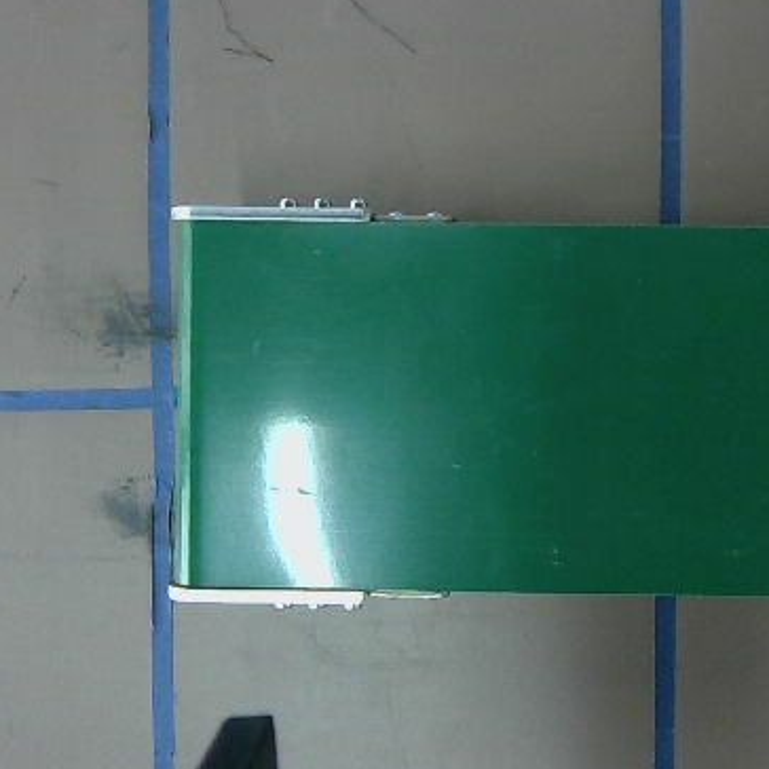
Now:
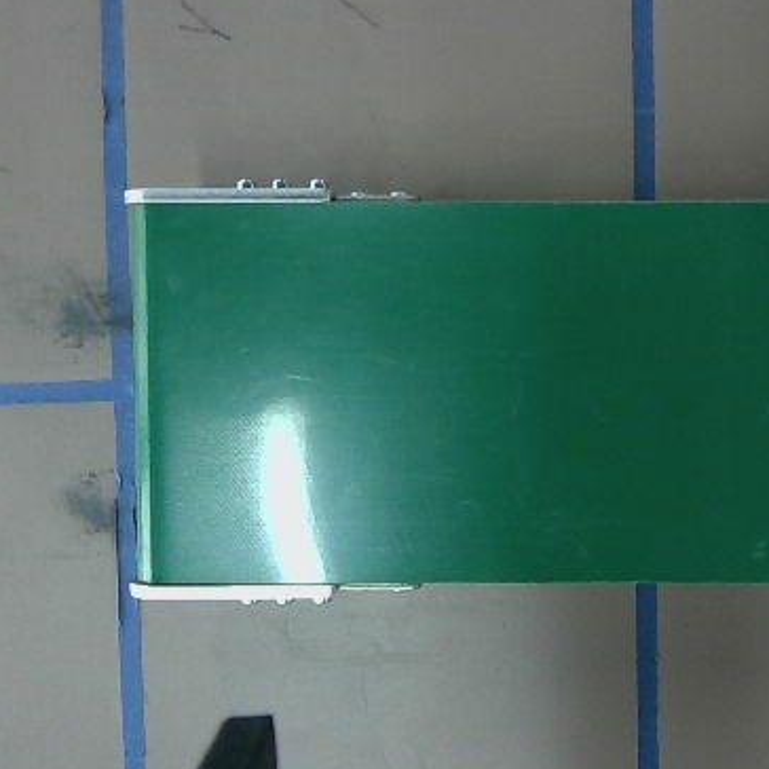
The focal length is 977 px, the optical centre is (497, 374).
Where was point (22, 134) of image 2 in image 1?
[69, 150]
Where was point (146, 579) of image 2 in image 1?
[183, 582]
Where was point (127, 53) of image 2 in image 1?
[173, 74]
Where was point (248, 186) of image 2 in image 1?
[290, 205]
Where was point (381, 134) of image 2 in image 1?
[415, 155]
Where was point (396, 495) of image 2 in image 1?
[426, 505]
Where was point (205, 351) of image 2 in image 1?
[246, 363]
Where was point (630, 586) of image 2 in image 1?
[650, 598]
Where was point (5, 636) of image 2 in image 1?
[41, 635]
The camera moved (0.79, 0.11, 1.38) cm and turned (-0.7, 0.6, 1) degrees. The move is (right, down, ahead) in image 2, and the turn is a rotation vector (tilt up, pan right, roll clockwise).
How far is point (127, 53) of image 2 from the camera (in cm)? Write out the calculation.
Same point in image 1: (173, 74)
Lens distortion: small
Corrected for the turn = (173, 74) rotated by (0.7, -0.6, -1) degrees = (155, 66)
Parallax in x = 155 - 127 = 28 px
Pixels from centre = 155 - 497 = -342 px
Depth = (focal length * move right - pixels from centre * move ahead) / parallax = (977 * 0.79 - (-342) * 1.38) / 28 = (771.83 - (-471.96)) / 28 = 1243.79 / 28 = 44.4 cm
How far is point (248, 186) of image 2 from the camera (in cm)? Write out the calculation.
Same point in image 1: (290, 205)
Lens distortion: small
Corrected for the turn = (290, 205) rotated by (0.7, -0.6, -1) degrees = (276, 196)
Parallax in x = 276 - 248 = 28 px
Pixels from centre = 276 - 497 = -221 px
Depth = (focal length * move right - pixels from centre * move ahead) / parallax = (977 * 0.79 - (-221) * 1.38) / 28 = (771.83 - (-304.98)) / 28 = 1076.81 / 28 = 38.5 cm
